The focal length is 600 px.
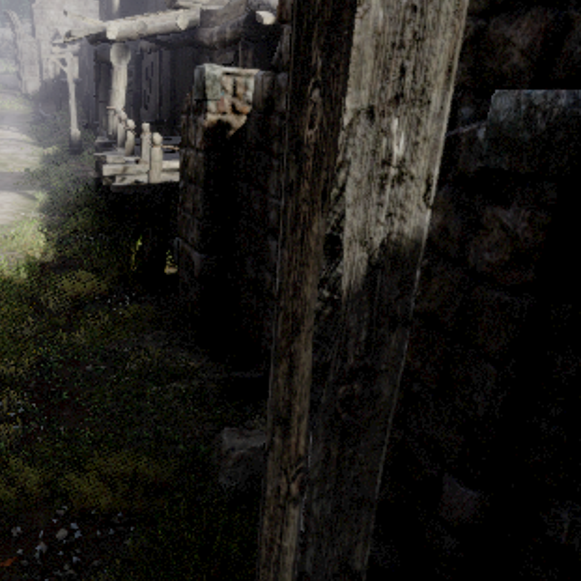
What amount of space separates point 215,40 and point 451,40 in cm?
1441

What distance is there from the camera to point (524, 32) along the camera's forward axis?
3762 mm

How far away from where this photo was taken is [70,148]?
32940 millimetres

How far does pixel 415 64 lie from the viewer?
4.86 feet

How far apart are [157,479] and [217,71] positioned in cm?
505

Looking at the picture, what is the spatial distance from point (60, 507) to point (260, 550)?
3.52 meters

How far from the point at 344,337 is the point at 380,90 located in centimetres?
58

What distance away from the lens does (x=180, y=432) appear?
6.29 metres

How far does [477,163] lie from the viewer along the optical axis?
371 centimetres

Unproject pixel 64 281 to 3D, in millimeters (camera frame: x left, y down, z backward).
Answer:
(4032, -123, -10323)

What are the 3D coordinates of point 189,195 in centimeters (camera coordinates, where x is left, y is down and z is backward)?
(150, -129, -881)

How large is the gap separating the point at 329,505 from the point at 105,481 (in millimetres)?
3757

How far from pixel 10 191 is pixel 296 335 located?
21171 millimetres

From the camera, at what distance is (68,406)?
664cm

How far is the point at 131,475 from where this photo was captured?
5.25m

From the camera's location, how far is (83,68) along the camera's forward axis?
4940 centimetres

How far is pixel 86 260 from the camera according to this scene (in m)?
12.3

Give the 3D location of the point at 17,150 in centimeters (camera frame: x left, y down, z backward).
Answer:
(1476, -729, -3216)
